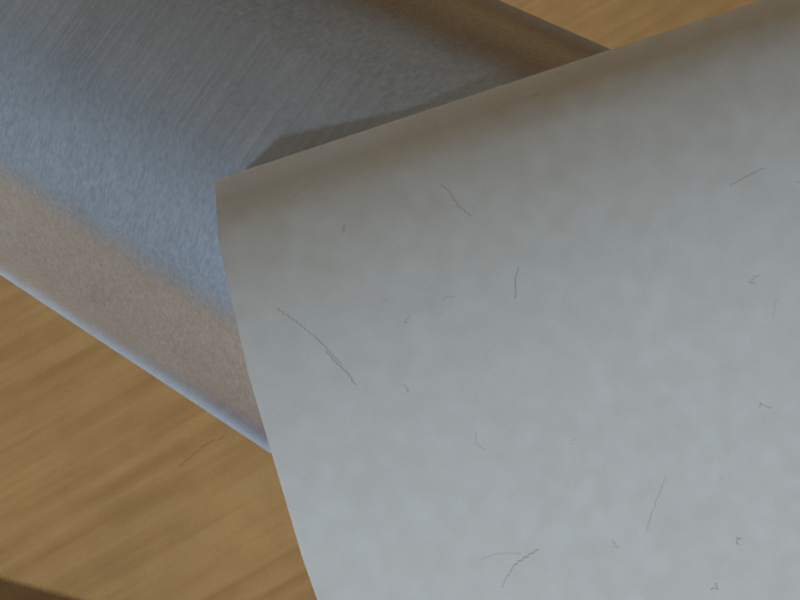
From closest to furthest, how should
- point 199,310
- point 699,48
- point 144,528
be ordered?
point 699,48 → point 199,310 → point 144,528

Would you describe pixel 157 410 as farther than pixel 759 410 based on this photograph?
Yes

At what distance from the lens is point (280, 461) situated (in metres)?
0.221

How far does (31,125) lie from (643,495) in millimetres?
112

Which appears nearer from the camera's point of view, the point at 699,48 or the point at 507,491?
the point at 507,491

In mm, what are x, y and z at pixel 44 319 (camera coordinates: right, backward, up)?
(-127, -763, -7)

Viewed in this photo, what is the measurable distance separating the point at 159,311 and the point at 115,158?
2.1 centimetres

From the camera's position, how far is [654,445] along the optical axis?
0.217 meters

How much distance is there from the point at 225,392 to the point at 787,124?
87 mm

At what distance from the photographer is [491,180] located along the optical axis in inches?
9.16

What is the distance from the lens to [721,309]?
220 mm

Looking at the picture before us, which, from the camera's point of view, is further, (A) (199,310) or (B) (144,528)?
(B) (144,528)

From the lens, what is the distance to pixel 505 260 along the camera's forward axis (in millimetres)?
225

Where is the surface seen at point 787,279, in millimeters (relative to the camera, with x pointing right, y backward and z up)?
(40, -220, 2)

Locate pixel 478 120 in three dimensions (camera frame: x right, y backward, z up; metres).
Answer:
(0.009, -0.245, 0.021)

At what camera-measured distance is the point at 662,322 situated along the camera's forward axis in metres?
0.220

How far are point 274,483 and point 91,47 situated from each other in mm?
464

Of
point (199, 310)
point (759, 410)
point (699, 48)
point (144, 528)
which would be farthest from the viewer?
point (144, 528)

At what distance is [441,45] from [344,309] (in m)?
0.053

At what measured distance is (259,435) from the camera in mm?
283

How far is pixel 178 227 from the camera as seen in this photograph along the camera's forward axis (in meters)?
0.272

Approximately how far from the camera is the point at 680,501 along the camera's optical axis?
21.8 centimetres

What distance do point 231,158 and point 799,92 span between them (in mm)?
73
